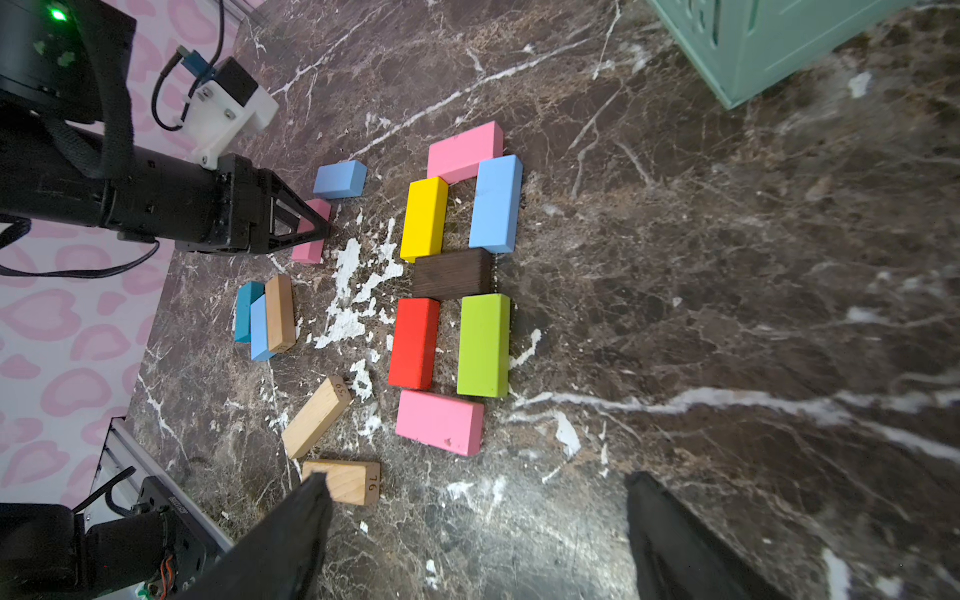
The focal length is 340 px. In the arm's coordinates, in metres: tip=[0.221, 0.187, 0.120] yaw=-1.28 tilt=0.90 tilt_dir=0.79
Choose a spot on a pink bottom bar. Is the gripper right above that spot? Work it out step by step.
Pink bottom bar: pixel (308, 253)
Spot straight below the gripper: (581, 454)
Offset right in the picture ~ -0.251 m
Offset up in the picture ~ 0.162 m
Picture right, in the arm's axes = (cos(yaw), sin(yaw)) = (cos(-1.28), sin(-1.28)) = (0.287, -0.958)
Picture up, in the arm's axes = (-sin(yaw), cos(yaw)) = (0.958, 0.287)
Move = offset right * picture right + offset up * picture up = -0.251 * (0.287, -0.958) + 0.162 * (0.958, 0.287) = (0.083, 0.287) m
New position = tip + move = (0.221, 0.187) + (0.083, 0.287) = (0.304, 0.474) m
Distance to move = sqrt(0.083**2 + 0.287**2) = 0.299 m
Lined up (within 0.02 m)? 0.299 >= 0.02, so no
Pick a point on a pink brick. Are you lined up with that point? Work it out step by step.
Pink brick: pixel (441, 421)
Spot straight below the gripper: (581, 454)
Offset right in the picture ~ -0.084 m
Offset up in the picture ~ 0.015 m
Picture right, in the arm's axes = (cos(yaw), sin(yaw)) = (cos(-1.28), sin(-1.28)) = (0.287, -0.958)
Picture up, in the arm's axes = (-sin(yaw), cos(yaw)) = (0.958, 0.287)
Move = offset right * picture right + offset up * picture up = -0.084 * (0.287, -0.958) + 0.015 * (0.958, 0.287) = (-0.010, 0.085) m
New position = tip + move = (0.221, 0.187) + (-0.010, 0.085) = (0.211, 0.272) m
Distance to move = sqrt((-0.010)**2 + 0.085**2) = 0.086 m
Lined up (within 0.02 m)? 0.086 >= 0.02, so no
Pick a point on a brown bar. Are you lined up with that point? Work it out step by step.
Brown bar: pixel (451, 276)
Spot straight below the gripper: (581, 454)
Offset right in the picture ~ -0.077 m
Offset up in the picture ~ 0.106 m
Picture right, in the arm's axes = (cos(yaw), sin(yaw)) = (cos(-1.28), sin(-1.28)) = (0.287, -0.958)
Picture up, in the arm's axes = (-sin(yaw), cos(yaw)) = (0.958, 0.287)
Move = offset right * picture right + offset up * picture up = -0.077 * (0.287, -0.958) + 0.106 * (0.958, 0.287) = (0.079, 0.104) m
New position = tip + move = (0.221, 0.187) + (0.079, 0.104) = (0.300, 0.291) m
Distance to move = sqrt(0.079**2 + 0.104**2) = 0.131 m
Lined up (within 0.02 m)? 0.131 >= 0.02, so no
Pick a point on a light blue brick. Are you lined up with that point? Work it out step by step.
Light blue brick: pixel (501, 171)
Spot straight below the gripper: (581, 454)
Offset right in the picture ~ -0.034 m
Offset up in the picture ~ 0.169 m
Picture right, in the arm's axes = (cos(yaw), sin(yaw)) = (cos(-1.28), sin(-1.28)) = (0.287, -0.958)
Picture up, in the arm's axes = (-sin(yaw), cos(yaw)) = (0.958, 0.287)
Move = offset right * picture right + offset up * picture up = -0.034 * (0.287, -0.958) + 0.169 * (0.958, 0.287) = (0.152, 0.081) m
New position = tip + move = (0.221, 0.187) + (0.152, 0.081) = (0.373, 0.268) m
Distance to move = sqrt(0.152**2 + 0.081**2) = 0.172 m
Lined up (within 0.02 m)? 0.172 >= 0.02, so no
